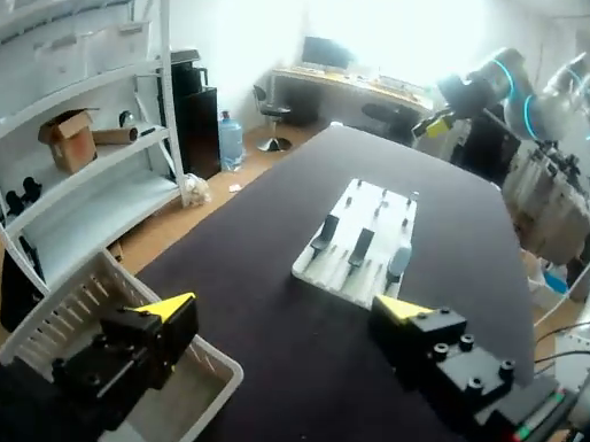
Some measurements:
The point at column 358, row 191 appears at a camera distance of 0.505 m.
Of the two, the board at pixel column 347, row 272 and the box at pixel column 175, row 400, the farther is the board.
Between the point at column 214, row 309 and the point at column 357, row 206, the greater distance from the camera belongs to the point at column 357, row 206.
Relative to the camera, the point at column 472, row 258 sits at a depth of 0.382 m.
